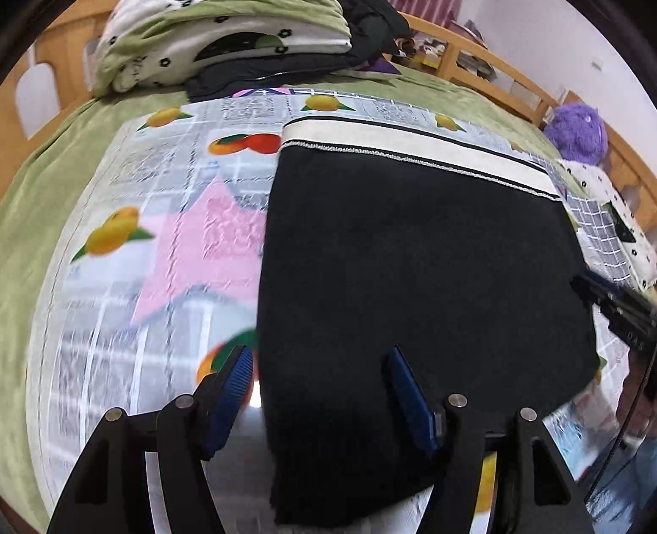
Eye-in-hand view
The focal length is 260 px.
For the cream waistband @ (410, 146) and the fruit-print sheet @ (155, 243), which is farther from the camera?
It would be the cream waistband.

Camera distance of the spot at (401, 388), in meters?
About 0.093 m from the camera.

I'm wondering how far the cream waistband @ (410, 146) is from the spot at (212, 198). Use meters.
Roughly 0.182 m.

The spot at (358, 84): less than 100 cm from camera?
Yep

